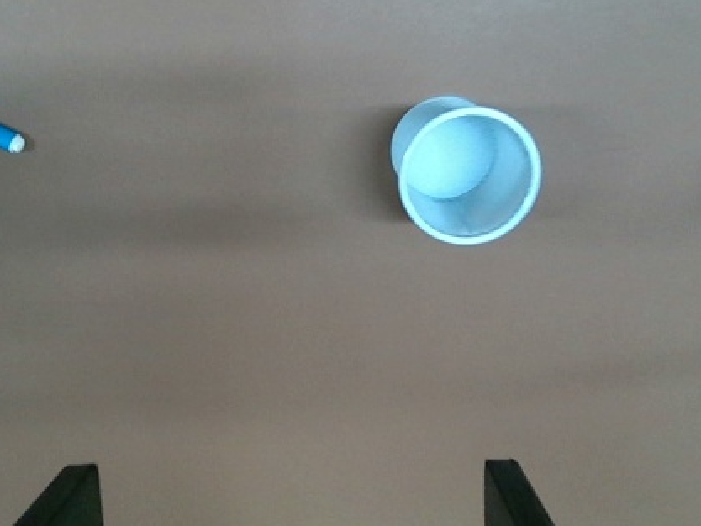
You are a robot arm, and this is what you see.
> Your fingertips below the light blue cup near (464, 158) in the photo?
yes
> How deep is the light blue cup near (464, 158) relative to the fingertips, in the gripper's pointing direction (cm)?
34.6 cm
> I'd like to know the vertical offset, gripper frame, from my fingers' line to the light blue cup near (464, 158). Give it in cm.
up 8.0 cm
